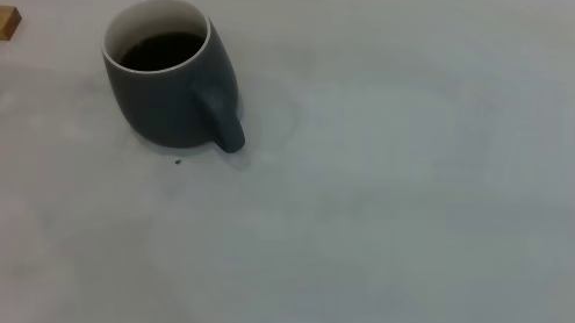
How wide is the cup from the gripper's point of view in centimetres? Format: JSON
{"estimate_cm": 9.1}
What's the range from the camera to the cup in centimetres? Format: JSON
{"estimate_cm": 53.3}
